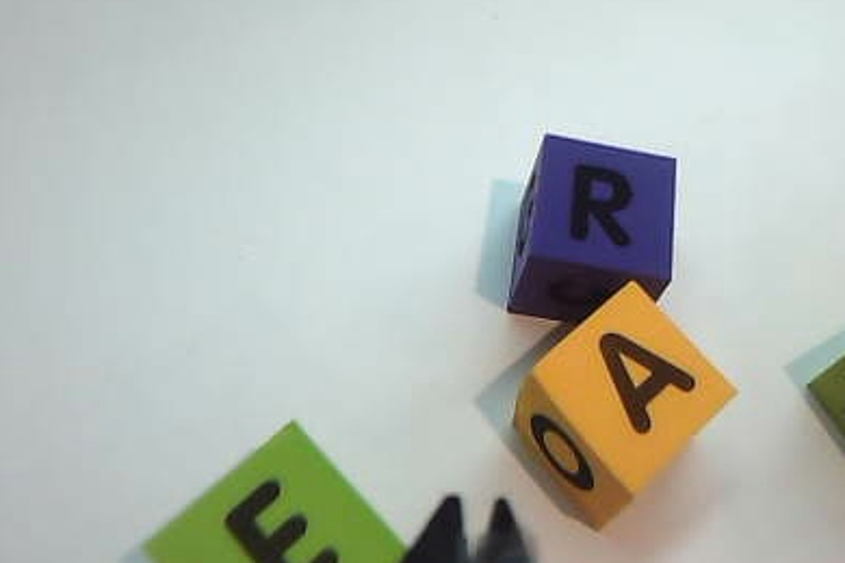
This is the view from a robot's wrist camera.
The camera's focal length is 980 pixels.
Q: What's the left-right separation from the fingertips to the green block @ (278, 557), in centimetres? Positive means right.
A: -6.9
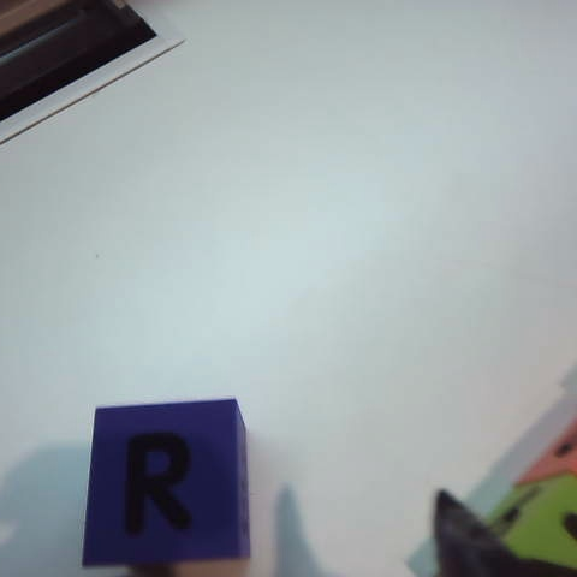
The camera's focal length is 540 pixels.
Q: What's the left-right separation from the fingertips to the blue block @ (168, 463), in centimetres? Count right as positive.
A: -2.1
